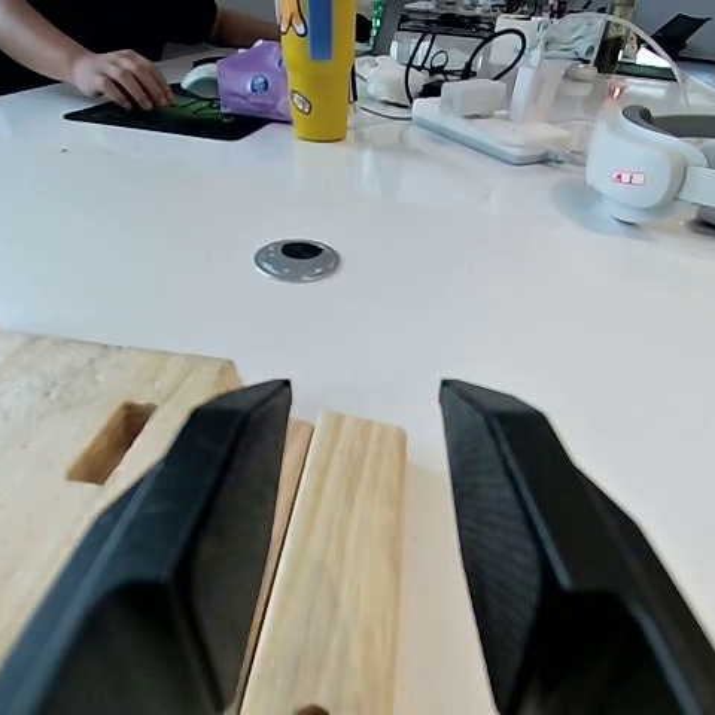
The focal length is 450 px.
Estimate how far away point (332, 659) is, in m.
0.111
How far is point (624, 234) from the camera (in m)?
0.369
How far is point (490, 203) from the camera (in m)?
0.412
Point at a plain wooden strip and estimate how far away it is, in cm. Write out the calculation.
Pixel: (331, 624)
Opposite edges: (279, 563), (400, 570)
Span in the image = √((400 − 279)² + (570 − 563)²) = 121 px
Physical span ≈ 3.4 cm
Distance = focal length × physical span ÷ span in the image = 450 × 3.4 ÷ 121 = 12.6 cm
